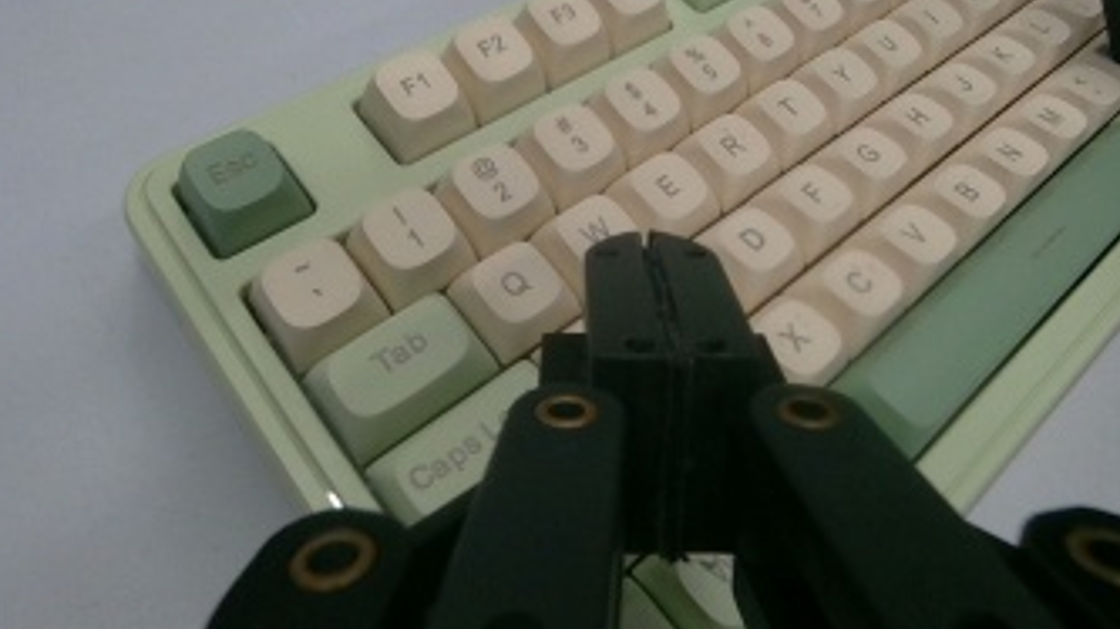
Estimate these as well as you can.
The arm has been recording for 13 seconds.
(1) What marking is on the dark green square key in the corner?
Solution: It has the word "Esc" printed on it.
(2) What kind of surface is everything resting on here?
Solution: A plain, pale greyish surface
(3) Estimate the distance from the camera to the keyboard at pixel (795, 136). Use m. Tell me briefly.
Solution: 0.156 metres or so.
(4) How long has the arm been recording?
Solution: 13 seconds
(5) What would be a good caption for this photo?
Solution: A black gripper hovers over a green and cream keyboard.
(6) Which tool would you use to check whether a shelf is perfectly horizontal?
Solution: A spirit level
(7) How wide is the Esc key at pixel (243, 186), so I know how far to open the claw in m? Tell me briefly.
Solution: roughly 0.019 metres
